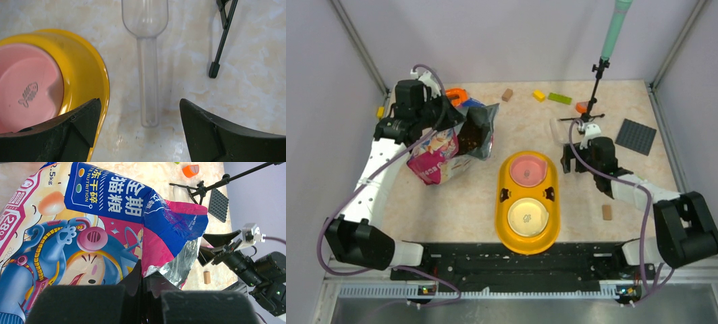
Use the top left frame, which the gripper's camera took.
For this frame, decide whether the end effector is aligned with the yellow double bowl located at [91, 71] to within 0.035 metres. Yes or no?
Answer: No
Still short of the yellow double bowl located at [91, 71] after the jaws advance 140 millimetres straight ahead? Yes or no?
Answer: No
